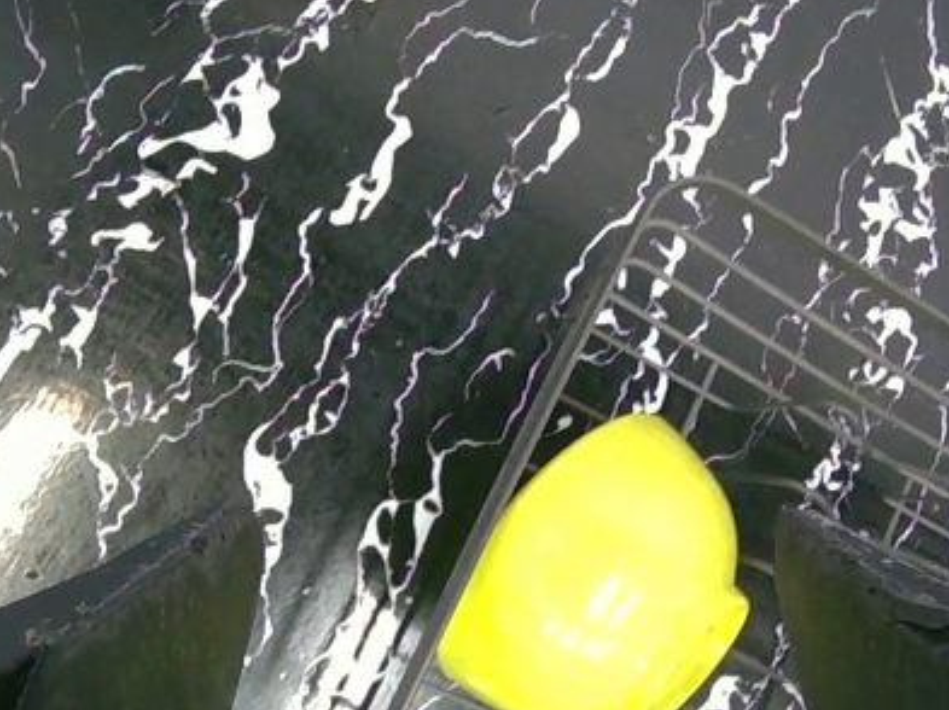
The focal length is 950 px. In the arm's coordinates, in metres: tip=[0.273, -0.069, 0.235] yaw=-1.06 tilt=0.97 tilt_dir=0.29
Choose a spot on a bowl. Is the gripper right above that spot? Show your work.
Bowl: at (597, 609)
Where the gripper would land: (347, 500)
Gap right in the image: about 0.056 m
Gap up in the image: about -0.028 m
Image right, in the arm's axes = (cos(yaw), sin(yaw)) = (cos(-1.06), sin(-1.06)) = (0.489, -0.872)
Image up, in the arm's axes = (-sin(yaw), cos(yaw)) = (0.872, 0.489)
Move = gap right * image right + gap up * image up = 0.056 * (0.489, -0.872) + (-0.028) * (0.872, 0.489) = (0.003, -0.063) m
Goal = tip + move = (0.273, -0.069) + (0.003, -0.063) = (0.276, -0.132) m
Distance to move = sqrt(0.003^2 + (-0.063)^2) = 0.063 m
Lined up (within 0.02 m)? 0.063 >= 0.02, so no
